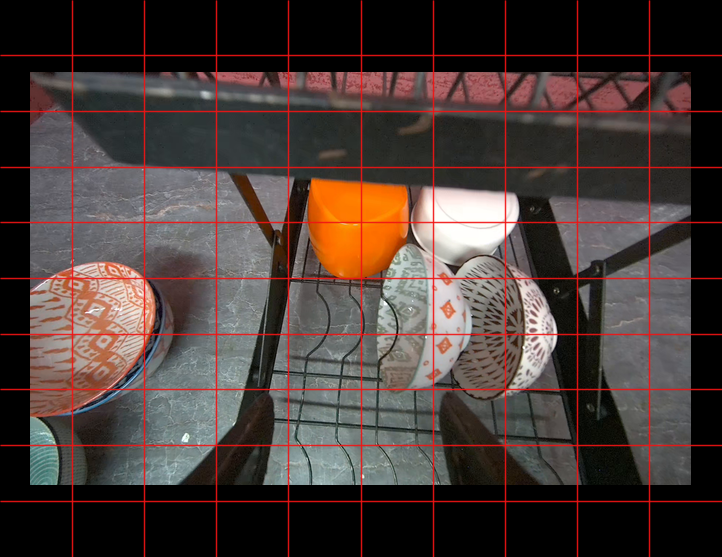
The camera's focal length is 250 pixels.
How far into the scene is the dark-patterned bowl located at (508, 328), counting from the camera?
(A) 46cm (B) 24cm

B

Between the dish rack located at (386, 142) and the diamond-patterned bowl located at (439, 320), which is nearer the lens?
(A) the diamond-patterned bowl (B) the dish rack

B

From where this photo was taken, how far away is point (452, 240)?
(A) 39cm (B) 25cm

B

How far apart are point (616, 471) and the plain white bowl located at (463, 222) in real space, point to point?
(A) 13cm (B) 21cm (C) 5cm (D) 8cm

B

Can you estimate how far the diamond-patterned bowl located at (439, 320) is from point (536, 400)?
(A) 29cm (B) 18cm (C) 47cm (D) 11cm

B

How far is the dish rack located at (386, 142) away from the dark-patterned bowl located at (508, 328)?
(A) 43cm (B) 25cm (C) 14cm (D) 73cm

B

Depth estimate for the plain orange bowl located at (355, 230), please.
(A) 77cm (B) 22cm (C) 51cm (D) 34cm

B

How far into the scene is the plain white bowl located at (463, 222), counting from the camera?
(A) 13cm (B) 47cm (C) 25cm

C

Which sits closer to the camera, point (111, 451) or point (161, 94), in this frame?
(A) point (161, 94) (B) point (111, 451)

A

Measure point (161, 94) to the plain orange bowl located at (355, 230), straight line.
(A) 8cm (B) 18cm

B

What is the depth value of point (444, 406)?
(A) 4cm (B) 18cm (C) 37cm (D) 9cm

D

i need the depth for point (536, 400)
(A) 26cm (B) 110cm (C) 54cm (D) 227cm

A

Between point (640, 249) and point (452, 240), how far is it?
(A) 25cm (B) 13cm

B

